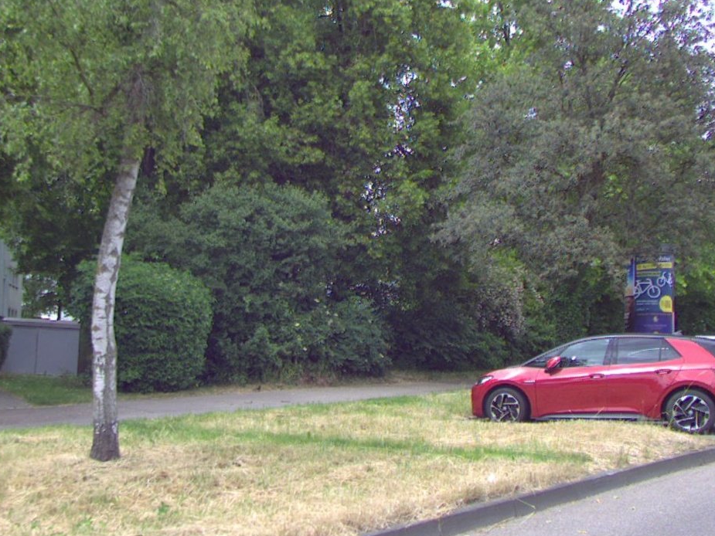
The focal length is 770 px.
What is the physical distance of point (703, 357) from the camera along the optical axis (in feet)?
40.9

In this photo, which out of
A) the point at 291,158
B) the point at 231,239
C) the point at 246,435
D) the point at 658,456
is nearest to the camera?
the point at 658,456

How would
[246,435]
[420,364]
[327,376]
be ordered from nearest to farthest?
[246,435] < [327,376] < [420,364]

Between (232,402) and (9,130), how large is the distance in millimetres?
9478

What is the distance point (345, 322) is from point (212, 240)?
4674 mm

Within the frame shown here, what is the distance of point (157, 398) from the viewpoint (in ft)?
51.2

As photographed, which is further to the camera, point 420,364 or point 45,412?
point 420,364

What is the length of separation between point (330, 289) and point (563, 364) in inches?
409

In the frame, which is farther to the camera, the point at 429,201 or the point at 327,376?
the point at 429,201

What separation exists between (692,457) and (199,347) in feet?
37.6

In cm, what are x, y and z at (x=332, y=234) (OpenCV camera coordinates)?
(-70, -87, 2095)

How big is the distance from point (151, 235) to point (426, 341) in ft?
31.5

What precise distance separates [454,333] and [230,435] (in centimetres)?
1594

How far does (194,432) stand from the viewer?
377 inches

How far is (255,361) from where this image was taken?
64.4 feet

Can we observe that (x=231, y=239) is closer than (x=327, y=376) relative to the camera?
Yes

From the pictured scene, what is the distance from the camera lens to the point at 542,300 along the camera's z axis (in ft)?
99.5

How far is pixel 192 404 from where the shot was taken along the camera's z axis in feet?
48.4

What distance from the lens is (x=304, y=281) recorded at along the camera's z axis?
67.3 ft

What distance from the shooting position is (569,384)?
42.9 ft

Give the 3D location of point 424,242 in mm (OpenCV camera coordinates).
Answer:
(1881, -704, 22639)

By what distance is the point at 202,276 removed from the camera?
61.0 feet

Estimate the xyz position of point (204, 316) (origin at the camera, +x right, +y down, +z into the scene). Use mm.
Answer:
(-3578, 1080, 17589)
